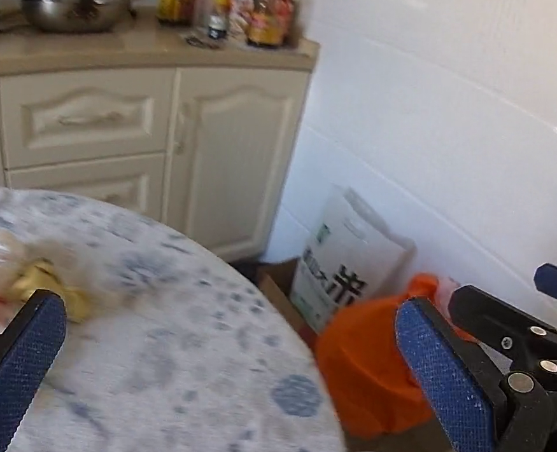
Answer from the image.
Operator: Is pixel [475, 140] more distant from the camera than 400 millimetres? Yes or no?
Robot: yes
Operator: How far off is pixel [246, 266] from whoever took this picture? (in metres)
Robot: about 1.296 metres
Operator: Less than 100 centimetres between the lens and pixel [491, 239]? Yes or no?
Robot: yes
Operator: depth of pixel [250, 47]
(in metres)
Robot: about 0.991 metres
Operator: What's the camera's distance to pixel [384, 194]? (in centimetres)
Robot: about 97.7 centimetres
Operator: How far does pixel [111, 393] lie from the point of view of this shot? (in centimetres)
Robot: about 25.7 centimetres
